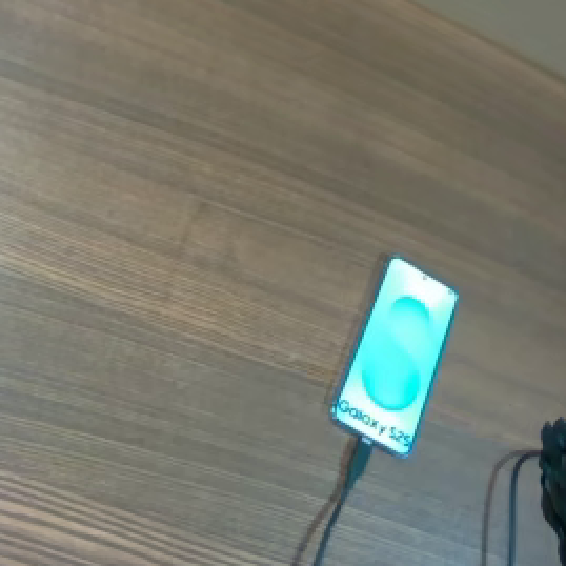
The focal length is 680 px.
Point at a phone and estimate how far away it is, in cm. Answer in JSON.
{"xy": [405, 329], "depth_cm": 54.8}
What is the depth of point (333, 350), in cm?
52.5
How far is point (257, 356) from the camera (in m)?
0.502
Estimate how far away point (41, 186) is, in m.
0.488
